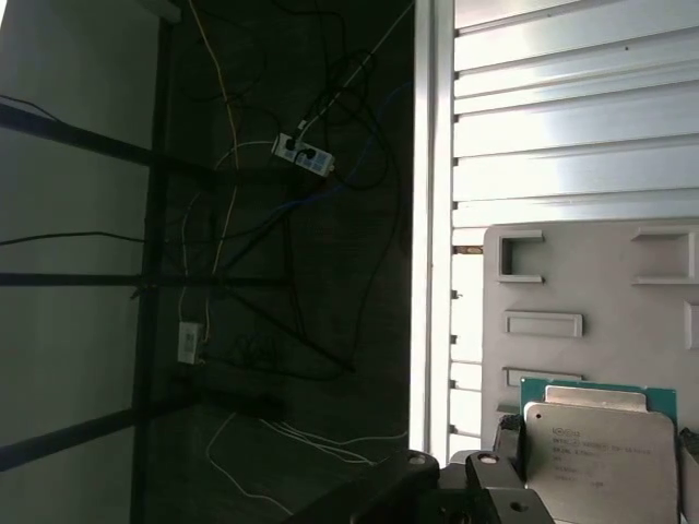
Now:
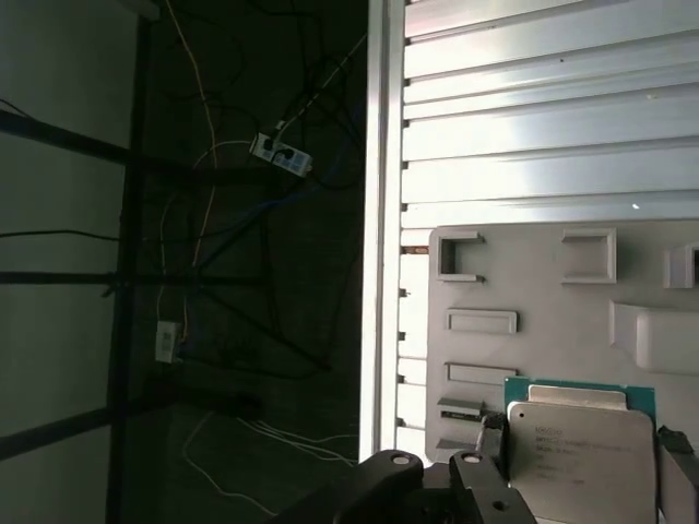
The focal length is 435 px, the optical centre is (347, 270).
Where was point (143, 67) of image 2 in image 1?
[165, 69]
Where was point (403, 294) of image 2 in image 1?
[455, 295]
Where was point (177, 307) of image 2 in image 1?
[199, 308]
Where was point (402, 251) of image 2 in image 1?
[453, 251]
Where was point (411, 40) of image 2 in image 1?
[460, 32]
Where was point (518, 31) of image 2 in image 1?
[576, 19]
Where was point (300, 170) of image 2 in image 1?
[323, 170]
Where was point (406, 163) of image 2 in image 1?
[457, 159]
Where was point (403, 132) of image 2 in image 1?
[454, 127]
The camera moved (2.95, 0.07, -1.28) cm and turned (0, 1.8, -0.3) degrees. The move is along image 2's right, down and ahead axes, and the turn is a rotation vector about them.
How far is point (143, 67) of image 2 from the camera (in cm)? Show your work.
In image 1: (165, 69)
Lens distortion: small
With the camera's turn undone = (165, 69) rotated by (0, -1.8, 0.3) degrees = (150, 65)
Parallax in x = 150 - 143 = 7 px, too small to triangulate
Depth by eye ≈ 157.1 cm
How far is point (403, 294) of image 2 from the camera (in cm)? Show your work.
In image 1: (455, 295)
Lens distortion: small
With the camera's turn undone = (455, 295) rotated by (0, -1.8, 0.3) degrees = (440, 295)
Parallax in x = 440 - 403 = 37 px
Pixels from centre = 440 - 347 = 93 px
Depth = (focal length · move right - pixels from centre · move ahead) / parallax = (435 · 2.95 - 93 · (-1.28)) / 37 = (1283.25 - (-119.04)) / 37 = 1402.29 / 37 = 37.9 cm
